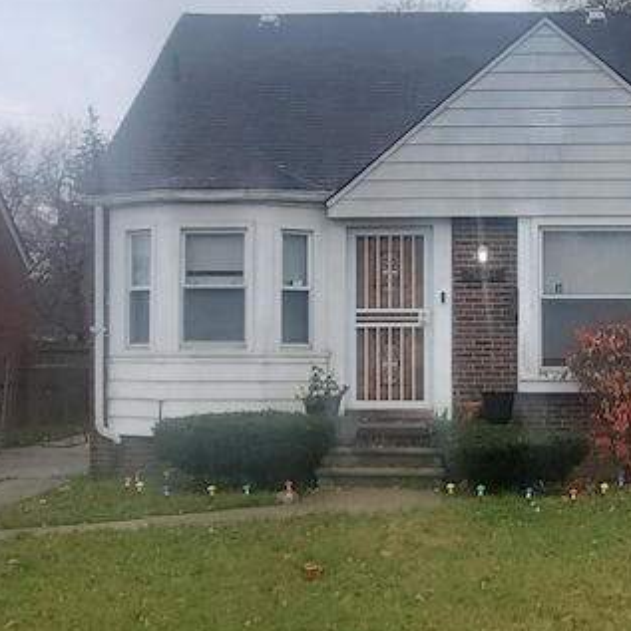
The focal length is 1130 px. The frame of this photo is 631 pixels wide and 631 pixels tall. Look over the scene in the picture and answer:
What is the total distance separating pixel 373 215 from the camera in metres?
12.2

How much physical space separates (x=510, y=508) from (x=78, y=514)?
3.79m

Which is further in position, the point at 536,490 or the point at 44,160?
the point at 44,160

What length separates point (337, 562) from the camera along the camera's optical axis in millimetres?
7644

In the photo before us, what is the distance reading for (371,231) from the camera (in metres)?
12.6

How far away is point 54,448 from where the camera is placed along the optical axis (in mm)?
18905

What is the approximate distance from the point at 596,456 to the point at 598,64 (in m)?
4.13

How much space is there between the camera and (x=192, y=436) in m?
11.0

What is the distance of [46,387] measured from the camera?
80.0 feet

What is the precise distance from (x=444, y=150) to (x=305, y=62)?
447 centimetres

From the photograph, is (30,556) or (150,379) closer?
(30,556)

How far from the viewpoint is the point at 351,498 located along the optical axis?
34.4 ft

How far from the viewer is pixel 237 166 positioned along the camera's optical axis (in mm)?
12950

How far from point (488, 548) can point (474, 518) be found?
3.85ft

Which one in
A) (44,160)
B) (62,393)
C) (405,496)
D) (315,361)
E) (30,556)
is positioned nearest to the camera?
(30,556)

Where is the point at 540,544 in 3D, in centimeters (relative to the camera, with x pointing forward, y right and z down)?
(806, 162, 165)

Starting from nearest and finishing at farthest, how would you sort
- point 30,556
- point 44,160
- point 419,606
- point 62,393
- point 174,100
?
point 419,606 < point 30,556 < point 174,100 < point 62,393 < point 44,160

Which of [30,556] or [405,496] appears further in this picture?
[405,496]

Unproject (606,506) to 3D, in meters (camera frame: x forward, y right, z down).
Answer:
(9.48, 2.47, 1.63)

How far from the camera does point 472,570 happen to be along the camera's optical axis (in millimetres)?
7294

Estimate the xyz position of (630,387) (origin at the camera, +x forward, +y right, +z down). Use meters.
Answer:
(10.71, 3.03, 0.69)

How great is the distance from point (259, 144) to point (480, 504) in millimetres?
5727

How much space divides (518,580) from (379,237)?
6137 mm
